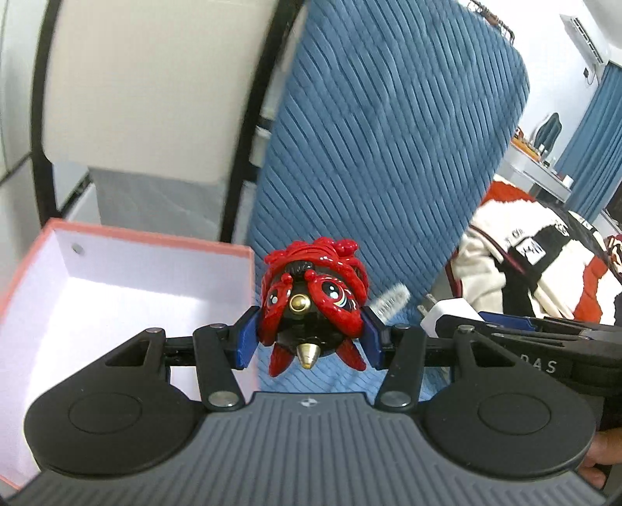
How far does the open pink box at (x=128, y=238) lie from the point of view of this shot? Measure in centimetres. Digits only.
=> 32.2
I need the actual distance from the open pink box at (x=128, y=238) to the blue ribbed cushion at (x=389, y=136), not the on-screen one. Measure in centimetres. Digits only.
=> 35.3
Which is at a greater distance from the camera, the point at (x=177, y=74) or the charger at (x=442, y=309)?
=> point at (x=177, y=74)
Ranking the point at (x=552, y=156) and the point at (x=70, y=313) by distance from the camera, which comes out farther?
=> point at (x=552, y=156)
Tell me the distance between the camera and the point at (x=191, y=273). Measure in centimetres. Digits only.
=> 37.5
